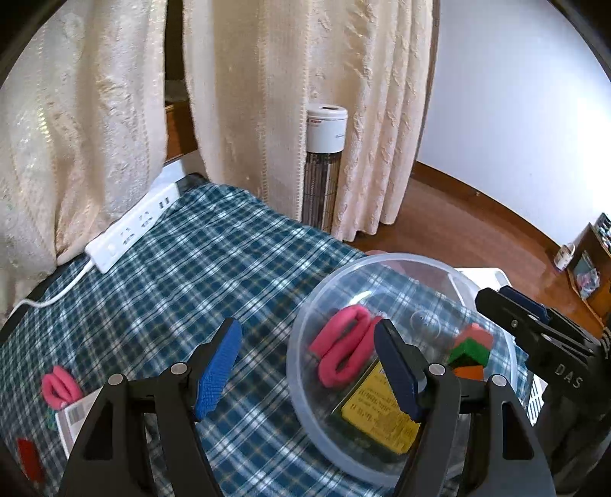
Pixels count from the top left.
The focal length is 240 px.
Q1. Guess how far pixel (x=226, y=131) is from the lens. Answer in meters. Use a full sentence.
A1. Measured from the camera, pixel (x=226, y=131) is 0.41 meters away.

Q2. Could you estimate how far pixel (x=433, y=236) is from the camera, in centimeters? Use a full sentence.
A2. Relative to the camera, pixel (x=433, y=236) sits at a depth of 150 centimeters.

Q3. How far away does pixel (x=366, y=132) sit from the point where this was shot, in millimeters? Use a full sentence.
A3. Pixel (x=366, y=132) lies at roughly 820 millimeters from the camera.

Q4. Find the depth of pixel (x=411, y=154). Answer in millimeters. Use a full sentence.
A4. In this image, the depth of pixel (x=411, y=154) is roughly 1120 millimeters.

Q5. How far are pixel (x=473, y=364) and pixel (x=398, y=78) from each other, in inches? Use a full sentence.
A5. The straight-line distance between pixel (x=473, y=364) and pixel (x=398, y=78) is 42 inches.

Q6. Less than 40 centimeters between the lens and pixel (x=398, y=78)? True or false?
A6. False

